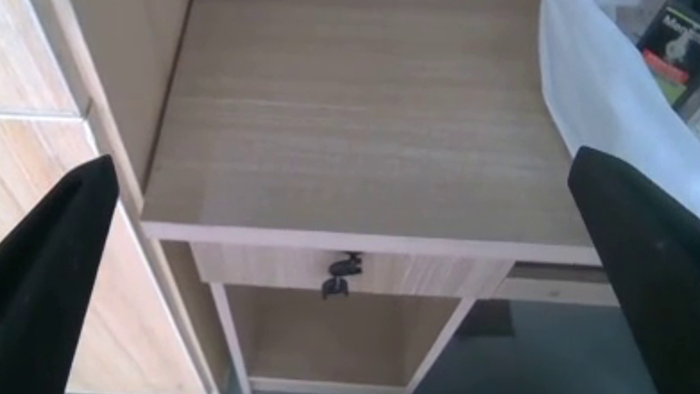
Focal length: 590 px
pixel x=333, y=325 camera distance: 102.8 centimetres
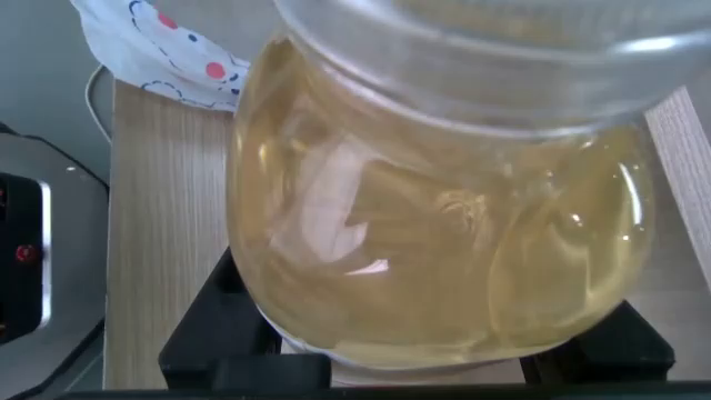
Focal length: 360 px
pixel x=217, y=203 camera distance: 29.7 centimetres
